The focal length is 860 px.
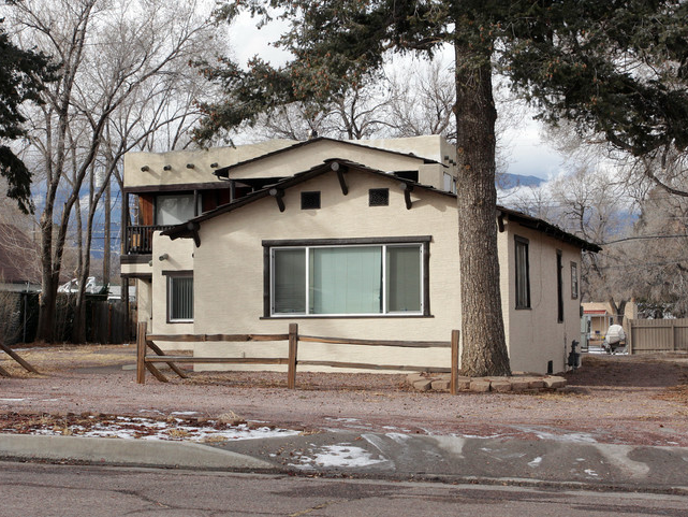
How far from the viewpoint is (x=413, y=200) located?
18.5 meters

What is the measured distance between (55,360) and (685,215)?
93.3 ft

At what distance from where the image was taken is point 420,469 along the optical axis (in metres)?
8.38

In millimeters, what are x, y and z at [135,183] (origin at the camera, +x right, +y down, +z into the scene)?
(-8366, -3019, 34568)

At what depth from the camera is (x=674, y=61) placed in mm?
15981

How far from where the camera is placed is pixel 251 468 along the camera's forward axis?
8.45 metres

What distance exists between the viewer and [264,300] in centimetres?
1909

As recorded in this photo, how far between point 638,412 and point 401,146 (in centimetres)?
1743

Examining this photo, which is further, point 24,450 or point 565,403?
point 565,403

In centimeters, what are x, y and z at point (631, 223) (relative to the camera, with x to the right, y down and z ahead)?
(2015, -248, 6024)

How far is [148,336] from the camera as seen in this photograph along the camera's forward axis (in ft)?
51.3

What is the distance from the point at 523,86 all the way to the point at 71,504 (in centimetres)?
1001

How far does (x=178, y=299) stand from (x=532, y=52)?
19.6 metres

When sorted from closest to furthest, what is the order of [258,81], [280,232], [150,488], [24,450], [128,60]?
[150,488], [24,450], [258,81], [280,232], [128,60]

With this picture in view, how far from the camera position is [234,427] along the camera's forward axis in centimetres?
997

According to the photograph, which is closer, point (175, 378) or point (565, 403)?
point (565, 403)

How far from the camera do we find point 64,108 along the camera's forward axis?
35538 mm

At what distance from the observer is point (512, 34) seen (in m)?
13.7

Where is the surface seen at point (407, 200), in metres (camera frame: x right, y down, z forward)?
(1.35, -1.24, 18.37)

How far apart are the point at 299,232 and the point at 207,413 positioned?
838 cm

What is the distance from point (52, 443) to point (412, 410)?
5.25m

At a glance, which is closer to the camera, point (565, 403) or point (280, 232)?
point (565, 403)

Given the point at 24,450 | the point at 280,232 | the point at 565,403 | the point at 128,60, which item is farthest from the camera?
the point at 128,60
